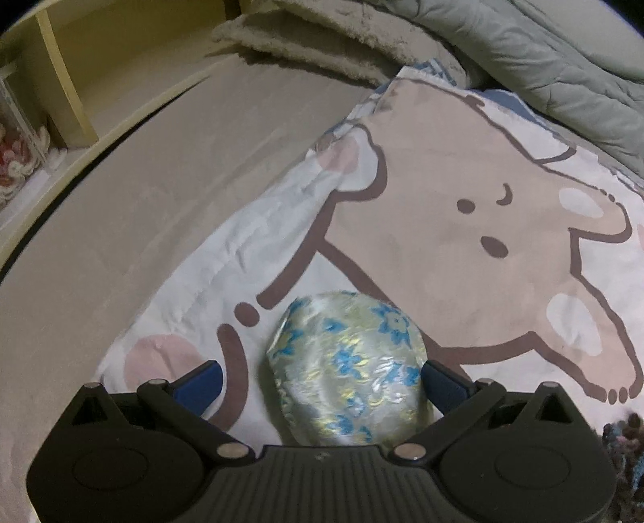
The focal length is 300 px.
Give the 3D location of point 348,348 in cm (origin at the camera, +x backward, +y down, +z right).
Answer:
(-12.0, 2.3, 1.0)

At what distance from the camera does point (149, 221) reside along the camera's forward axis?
0.24 m

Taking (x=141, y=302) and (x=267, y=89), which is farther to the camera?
(x=267, y=89)

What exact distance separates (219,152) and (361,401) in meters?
0.30

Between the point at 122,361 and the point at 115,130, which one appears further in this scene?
the point at 115,130

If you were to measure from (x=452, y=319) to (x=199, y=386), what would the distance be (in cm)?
14.6

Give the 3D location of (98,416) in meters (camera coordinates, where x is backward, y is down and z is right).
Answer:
(-0.070, 0.040, -0.073)

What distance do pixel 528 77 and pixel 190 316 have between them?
1.977 ft

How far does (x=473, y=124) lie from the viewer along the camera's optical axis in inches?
10.92

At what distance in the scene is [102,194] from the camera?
0.27m

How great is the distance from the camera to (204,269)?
0.17m

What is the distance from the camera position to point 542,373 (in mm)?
146

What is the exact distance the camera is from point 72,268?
21.7 centimetres

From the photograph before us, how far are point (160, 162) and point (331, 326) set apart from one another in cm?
30.9

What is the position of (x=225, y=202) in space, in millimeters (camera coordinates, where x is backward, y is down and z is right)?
(-247, -81, -87)

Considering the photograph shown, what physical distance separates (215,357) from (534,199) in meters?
0.30

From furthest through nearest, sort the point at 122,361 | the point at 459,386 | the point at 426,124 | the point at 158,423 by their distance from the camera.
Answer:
the point at 426,124, the point at 122,361, the point at 459,386, the point at 158,423

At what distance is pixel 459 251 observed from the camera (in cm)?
19.9

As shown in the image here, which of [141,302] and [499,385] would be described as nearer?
[499,385]

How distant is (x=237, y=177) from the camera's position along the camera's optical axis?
0.27m

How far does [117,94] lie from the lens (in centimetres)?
45.0

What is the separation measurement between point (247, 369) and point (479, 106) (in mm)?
389

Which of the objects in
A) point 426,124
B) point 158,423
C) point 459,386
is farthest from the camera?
point 426,124
